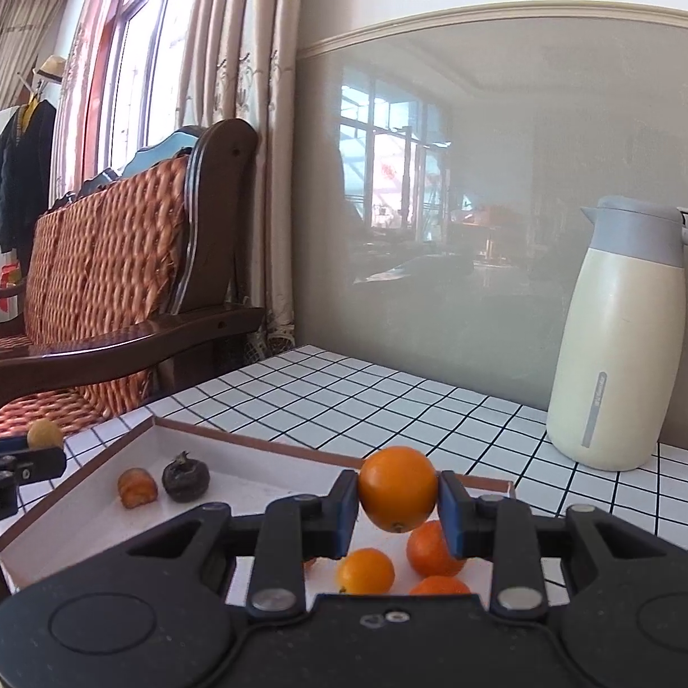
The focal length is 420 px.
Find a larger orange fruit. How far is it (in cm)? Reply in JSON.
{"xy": [397, 480], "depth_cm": 13.0}
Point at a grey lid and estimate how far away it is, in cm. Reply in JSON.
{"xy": [612, 201], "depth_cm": 33.7}
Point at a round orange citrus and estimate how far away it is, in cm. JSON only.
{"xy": [437, 583], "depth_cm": 22.6}
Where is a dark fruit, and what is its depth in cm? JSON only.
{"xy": [185, 477], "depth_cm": 31.4}
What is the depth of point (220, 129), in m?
0.561
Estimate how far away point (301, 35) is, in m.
0.584
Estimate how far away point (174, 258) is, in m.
0.606
